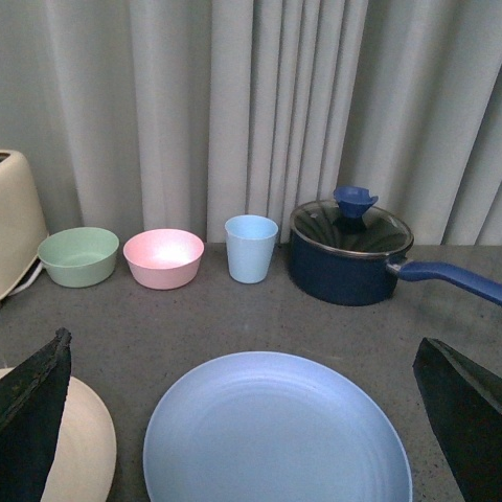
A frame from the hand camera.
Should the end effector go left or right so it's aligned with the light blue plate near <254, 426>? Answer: Hmm, right.
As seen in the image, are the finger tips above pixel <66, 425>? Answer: Yes.
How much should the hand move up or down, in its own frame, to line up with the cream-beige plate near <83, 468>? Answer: Move the gripper 26.3 cm down.
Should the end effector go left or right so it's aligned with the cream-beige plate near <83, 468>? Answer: Hmm, left.
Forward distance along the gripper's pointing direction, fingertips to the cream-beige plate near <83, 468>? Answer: 13.8 cm forward.
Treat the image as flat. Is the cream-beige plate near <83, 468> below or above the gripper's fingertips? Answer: In the image, the cream-beige plate near <83, 468> is below the gripper's fingertips.
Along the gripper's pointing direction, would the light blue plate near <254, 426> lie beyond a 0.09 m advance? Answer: Yes
